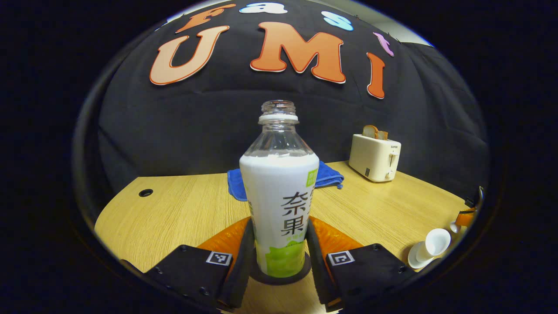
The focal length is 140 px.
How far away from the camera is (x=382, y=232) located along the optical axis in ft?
0.31

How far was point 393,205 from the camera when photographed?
138 millimetres

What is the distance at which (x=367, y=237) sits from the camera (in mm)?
94

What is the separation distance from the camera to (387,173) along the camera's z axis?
191 mm
